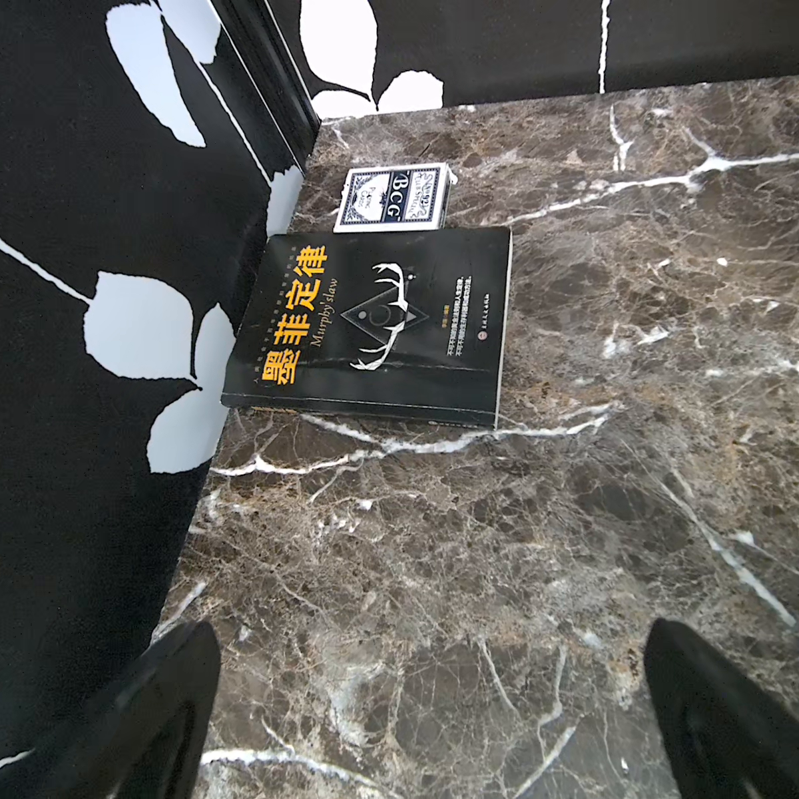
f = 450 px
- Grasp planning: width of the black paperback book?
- Roughly 14.3 centimeters
